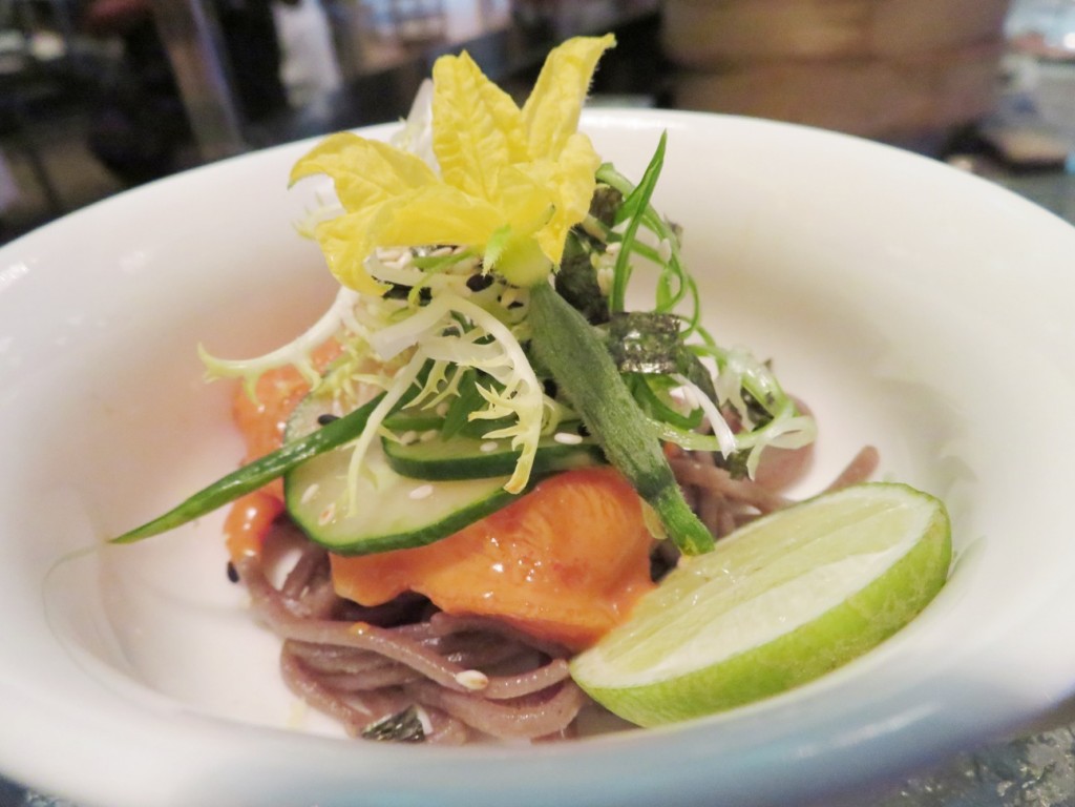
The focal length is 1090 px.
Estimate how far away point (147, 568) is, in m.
0.191
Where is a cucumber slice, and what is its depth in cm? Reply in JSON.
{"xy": [376, 496], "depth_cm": 17.4}
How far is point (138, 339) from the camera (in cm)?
19.9
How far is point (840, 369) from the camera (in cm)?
20.8
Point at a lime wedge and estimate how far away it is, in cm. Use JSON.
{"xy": [774, 606], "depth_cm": 14.4}
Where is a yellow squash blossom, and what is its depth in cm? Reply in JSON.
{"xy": [476, 180], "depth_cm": 16.2}
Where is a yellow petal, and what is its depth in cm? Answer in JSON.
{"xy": [473, 126], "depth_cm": 16.2}
